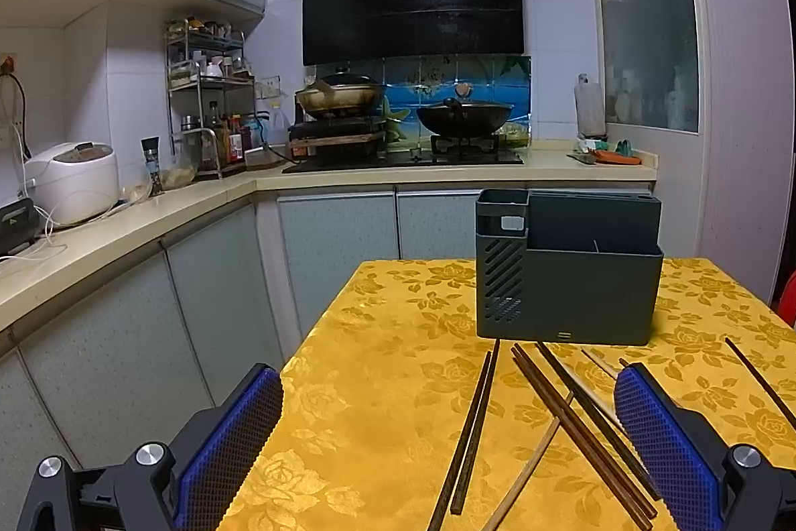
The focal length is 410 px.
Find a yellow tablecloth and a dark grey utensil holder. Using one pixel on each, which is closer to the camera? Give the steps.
Yellow tablecloth: pixel (340, 481), depth: about 27.9 cm
Dark grey utensil holder: pixel (567, 269), depth: about 43.1 cm
Comparison: 27.9 < 43.1
Answer: yellow tablecloth
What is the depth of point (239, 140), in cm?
137.4
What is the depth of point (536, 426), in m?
0.335
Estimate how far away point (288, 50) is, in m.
1.511
